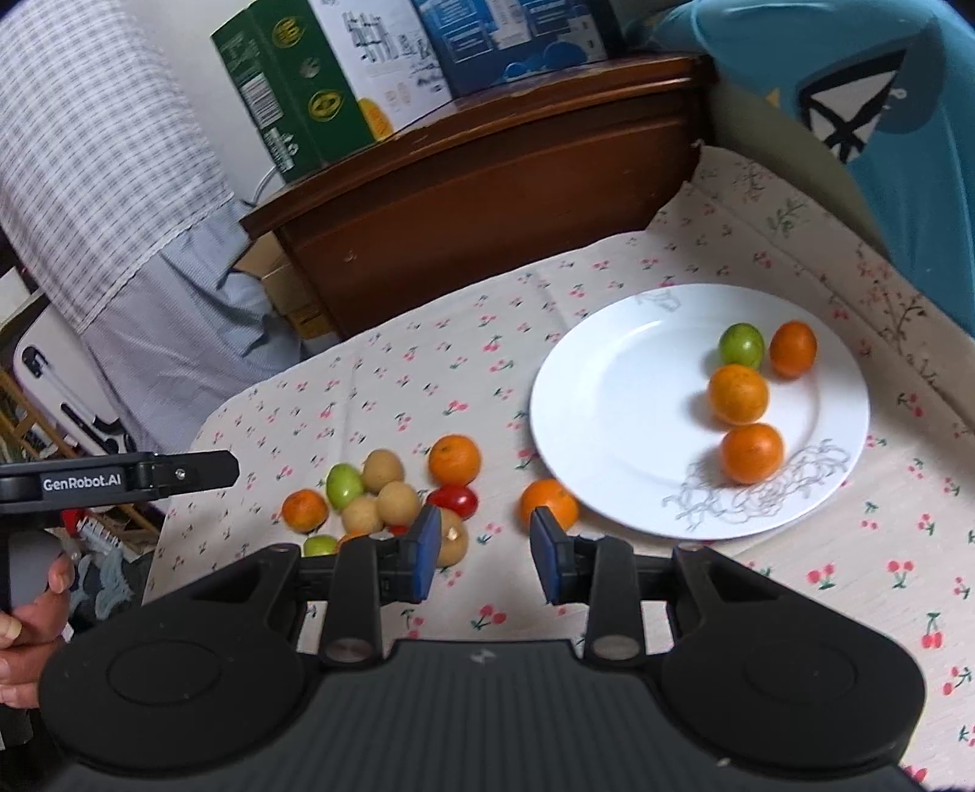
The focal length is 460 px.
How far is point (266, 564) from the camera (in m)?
0.08
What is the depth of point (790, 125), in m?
0.20
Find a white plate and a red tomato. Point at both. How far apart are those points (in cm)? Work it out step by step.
White plate: at (609, 396), depth ≈ 27.3 cm
Red tomato: at (454, 499), depth ≈ 24.8 cm
Offset in the image plane ≈ 11.0 cm
Depth offset = 27.3 − 24.8 = 2.5 cm
Straight-line distance = √(offset in the image plane² + depth offset²) = √(11.0² + 2.5²) = 11.3 cm
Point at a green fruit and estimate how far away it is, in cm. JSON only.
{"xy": [740, 345], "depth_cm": 23.1}
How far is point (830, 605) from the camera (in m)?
0.14
